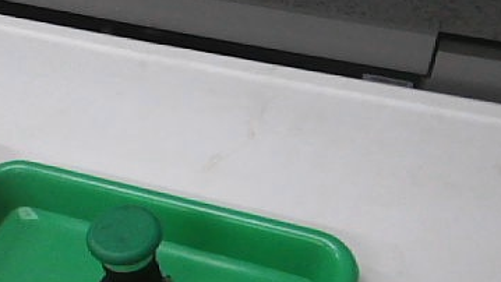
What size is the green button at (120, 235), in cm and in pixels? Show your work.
True size ≈ 3.7 cm
Endpoints: (87, 235), (161, 235)
Apparent size = 161 − 87 = 74 px
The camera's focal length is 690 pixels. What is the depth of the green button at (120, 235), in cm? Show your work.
Distance from the camera = focal length × true size / apparent size = 690 × 3.7 / 74 = 34.5 cm
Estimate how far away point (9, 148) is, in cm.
50.3
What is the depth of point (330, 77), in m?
0.549
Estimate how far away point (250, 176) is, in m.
0.478
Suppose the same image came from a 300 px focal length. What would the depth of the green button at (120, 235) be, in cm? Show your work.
Distance from the camera = focal length × true size / apparent size = 300 × 3.7 / 74 = 15.0 cm
